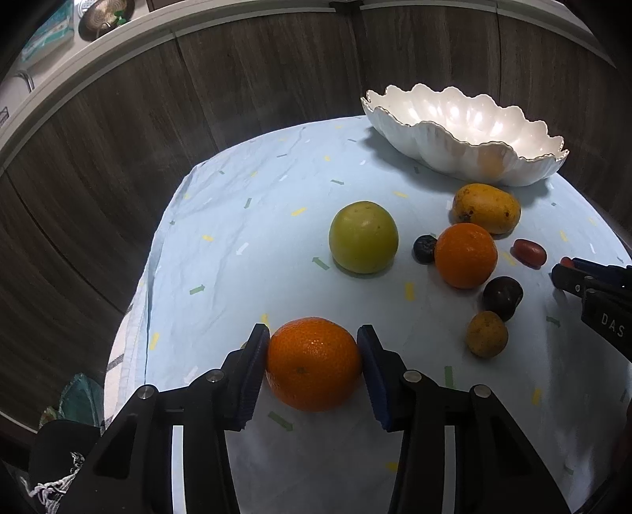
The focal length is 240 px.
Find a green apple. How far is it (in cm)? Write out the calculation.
Position in the image: (363, 233)
Edges: (356, 202), (370, 273)
Size in pixels = √((370 - 356)² + (273 - 202)²) = 72 px
Physical size ≈ 4.7 cm
Depth = focal length × physical size / size in pixels = 240 × 4.7 / 72 = 15.7 cm
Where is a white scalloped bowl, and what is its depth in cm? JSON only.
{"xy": [473, 140], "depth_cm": 27.4}
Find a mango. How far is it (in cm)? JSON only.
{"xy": [484, 206], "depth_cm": 15.1}
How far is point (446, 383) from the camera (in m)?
0.11
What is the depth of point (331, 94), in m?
0.51
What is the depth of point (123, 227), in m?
0.37
